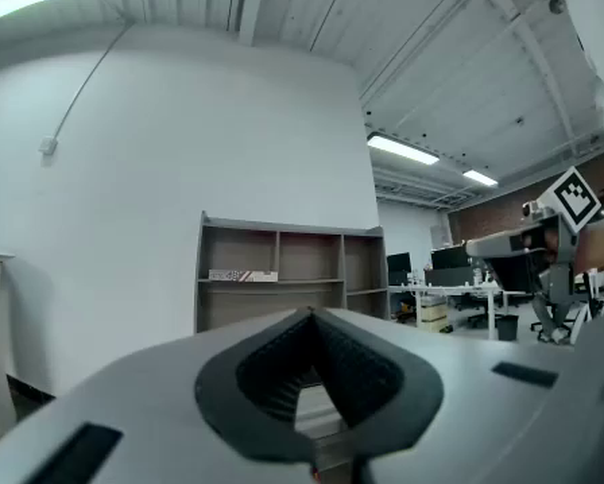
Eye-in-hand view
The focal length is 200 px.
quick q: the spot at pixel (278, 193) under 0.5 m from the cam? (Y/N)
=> N
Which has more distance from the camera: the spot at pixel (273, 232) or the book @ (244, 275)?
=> spot at pixel (273, 232)
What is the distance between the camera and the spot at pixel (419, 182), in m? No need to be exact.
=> 3.60
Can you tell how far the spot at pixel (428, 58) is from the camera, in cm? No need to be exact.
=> 133
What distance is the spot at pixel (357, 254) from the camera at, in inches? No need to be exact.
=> 44
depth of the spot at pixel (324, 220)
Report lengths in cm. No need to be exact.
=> 111
